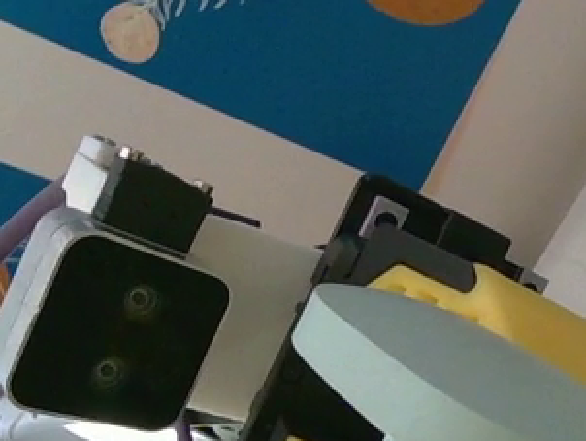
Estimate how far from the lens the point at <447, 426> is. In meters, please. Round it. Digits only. 0.08
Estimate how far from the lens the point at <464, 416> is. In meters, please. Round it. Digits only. 0.08
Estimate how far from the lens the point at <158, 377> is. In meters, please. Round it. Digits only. 0.18
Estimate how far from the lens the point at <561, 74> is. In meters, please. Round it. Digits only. 0.74
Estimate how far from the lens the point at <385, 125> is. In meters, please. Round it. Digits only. 0.75
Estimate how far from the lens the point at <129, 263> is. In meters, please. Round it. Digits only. 0.17
